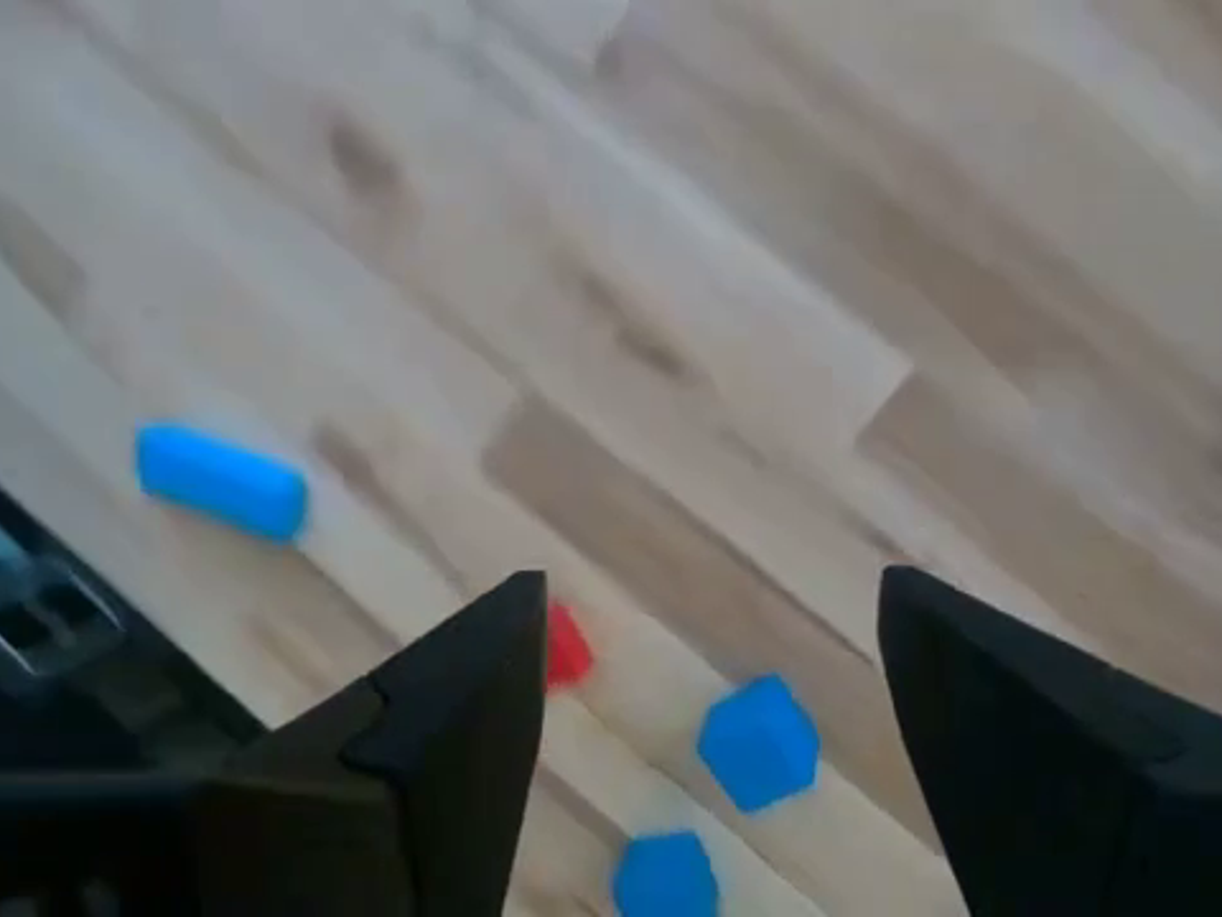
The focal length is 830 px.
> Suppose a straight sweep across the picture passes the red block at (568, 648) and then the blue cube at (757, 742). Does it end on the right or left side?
right
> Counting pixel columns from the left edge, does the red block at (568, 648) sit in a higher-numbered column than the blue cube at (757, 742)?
no
